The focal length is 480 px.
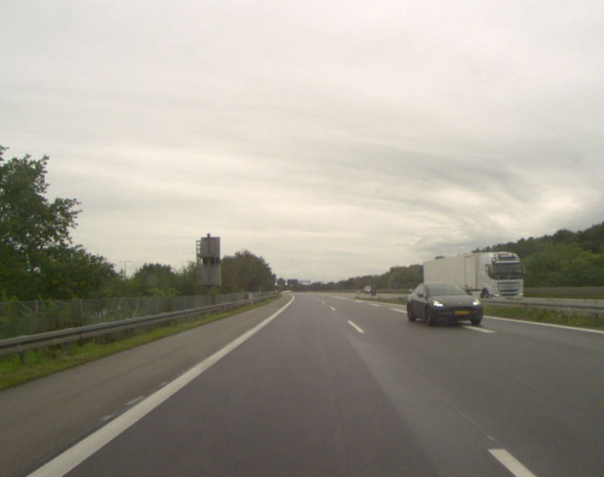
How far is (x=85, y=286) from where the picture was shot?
2734 cm

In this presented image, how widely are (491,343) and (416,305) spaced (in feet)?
22.2

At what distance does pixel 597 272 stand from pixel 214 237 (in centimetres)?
3222

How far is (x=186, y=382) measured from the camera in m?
8.68

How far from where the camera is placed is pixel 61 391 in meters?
8.37

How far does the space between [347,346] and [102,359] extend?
6357 mm

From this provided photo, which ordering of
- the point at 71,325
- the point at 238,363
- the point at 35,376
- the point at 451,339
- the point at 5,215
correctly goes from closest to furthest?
the point at 35,376
the point at 238,363
the point at 451,339
the point at 71,325
the point at 5,215

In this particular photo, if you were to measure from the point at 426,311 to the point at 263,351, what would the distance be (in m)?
8.75

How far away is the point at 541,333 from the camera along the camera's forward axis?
14.4 metres

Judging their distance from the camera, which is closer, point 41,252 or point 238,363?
point 238,363

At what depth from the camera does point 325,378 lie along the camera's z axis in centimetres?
850

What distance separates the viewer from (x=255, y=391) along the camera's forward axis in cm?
767

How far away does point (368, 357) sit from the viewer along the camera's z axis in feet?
36.5

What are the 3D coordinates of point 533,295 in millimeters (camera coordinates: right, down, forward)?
(22093, 5484, 45423)

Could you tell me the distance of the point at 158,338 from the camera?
1649 cm

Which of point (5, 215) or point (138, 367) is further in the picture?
point (5, 215)

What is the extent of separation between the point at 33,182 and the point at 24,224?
7.24 feet

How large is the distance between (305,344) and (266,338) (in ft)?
7.91

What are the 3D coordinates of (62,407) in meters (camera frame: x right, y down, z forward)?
(-3.63, 2.57, 7.15)

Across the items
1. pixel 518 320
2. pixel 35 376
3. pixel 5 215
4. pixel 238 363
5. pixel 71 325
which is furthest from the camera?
pixel 5 215

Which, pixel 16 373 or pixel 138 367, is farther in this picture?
pixel 138 367

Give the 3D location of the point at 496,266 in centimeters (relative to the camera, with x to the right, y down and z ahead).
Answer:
(1600, 246, 3940)

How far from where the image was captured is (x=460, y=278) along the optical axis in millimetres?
41564
